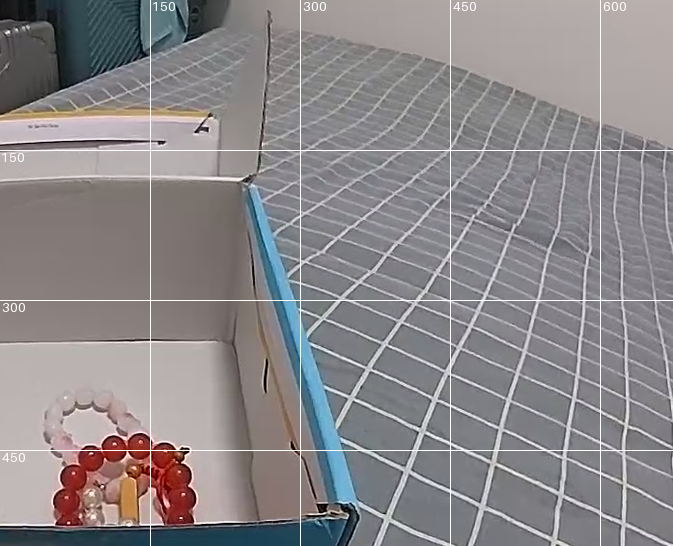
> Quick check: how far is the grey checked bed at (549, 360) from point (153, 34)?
It comes to 42.4 inches.
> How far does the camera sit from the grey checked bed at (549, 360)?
Somewhere near 18.8 inches.
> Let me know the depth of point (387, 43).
I'd say 51.0 inches.
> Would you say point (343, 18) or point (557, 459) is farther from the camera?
It would be point (343, 18).
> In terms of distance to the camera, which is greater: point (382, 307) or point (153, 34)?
I'd go with point (153, 34).
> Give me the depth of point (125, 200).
Roughly 13.1 inches from the viewpoint.
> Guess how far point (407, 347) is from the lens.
About 17.5 inches from the camera.
